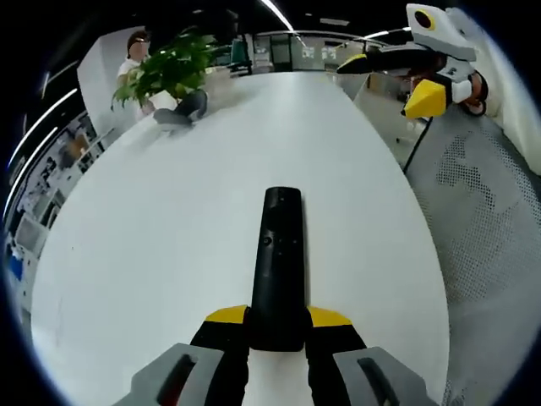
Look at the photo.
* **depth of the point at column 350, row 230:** 167 millimetres
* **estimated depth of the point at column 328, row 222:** 175 millimetres
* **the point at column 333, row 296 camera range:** 130 millimetres
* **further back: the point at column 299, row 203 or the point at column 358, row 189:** The point at column 358, row 189
